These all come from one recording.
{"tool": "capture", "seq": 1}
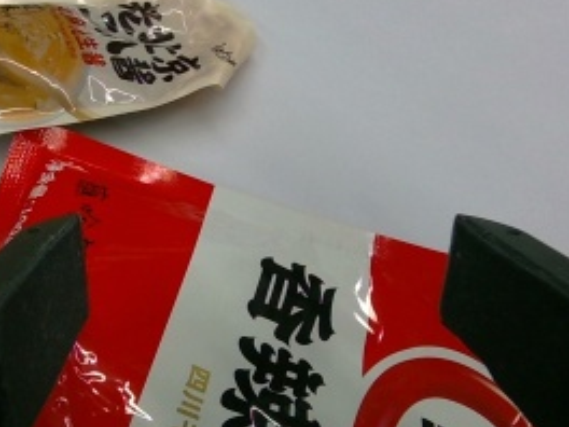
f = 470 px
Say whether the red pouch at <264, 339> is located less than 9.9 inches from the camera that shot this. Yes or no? Yes.
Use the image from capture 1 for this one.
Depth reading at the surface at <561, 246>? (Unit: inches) Around 7.4 inches.
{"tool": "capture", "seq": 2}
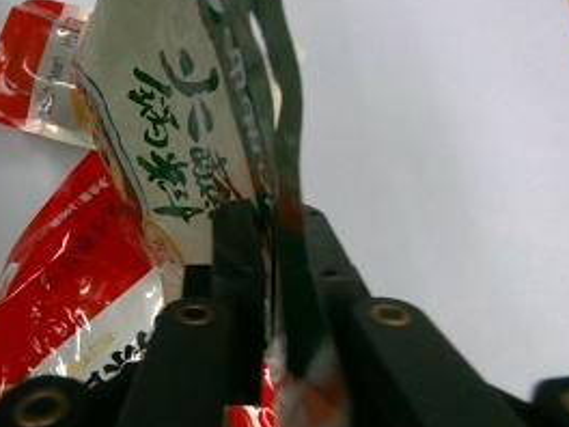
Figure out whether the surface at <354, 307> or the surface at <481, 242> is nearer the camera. The surface at <354, 307>.
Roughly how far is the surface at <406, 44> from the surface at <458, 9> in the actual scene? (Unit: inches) Around 2.3 inches.
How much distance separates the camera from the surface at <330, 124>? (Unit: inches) Around 11.8 inches.
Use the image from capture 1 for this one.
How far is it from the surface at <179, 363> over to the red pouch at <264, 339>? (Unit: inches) Around 1.0 inches.
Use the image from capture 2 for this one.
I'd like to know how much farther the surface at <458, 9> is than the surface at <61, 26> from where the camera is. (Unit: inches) Around 4.9 inches.
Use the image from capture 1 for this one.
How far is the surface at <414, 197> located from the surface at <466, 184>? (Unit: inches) Around 1.0 inches.
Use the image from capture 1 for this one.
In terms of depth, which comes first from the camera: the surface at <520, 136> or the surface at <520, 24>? The surface at <520, 136>.
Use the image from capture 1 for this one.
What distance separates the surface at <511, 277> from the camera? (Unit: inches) Around 3.3 inches.
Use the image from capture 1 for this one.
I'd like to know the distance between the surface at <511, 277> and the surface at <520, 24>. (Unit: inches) Around 9.3 inches.
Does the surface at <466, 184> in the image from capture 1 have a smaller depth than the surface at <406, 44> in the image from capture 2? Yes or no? Yes.
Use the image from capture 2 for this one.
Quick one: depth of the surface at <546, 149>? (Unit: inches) Around 13.9 inches.
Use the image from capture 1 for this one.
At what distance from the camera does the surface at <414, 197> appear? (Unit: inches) Around 7.3 inches.
